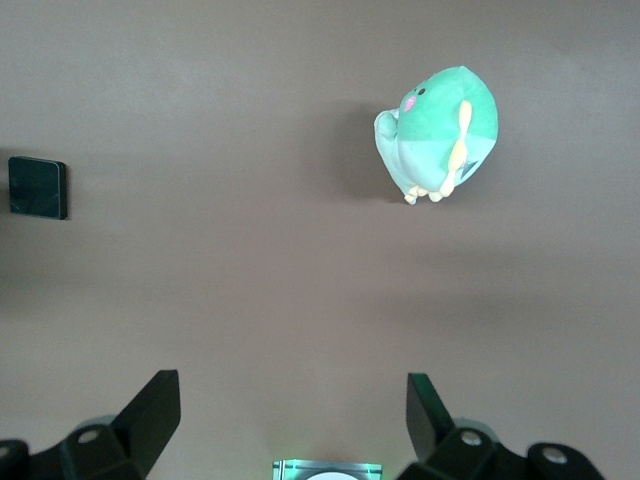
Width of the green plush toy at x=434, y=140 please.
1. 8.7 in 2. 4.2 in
2

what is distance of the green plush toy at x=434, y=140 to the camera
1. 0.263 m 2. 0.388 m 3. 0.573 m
2

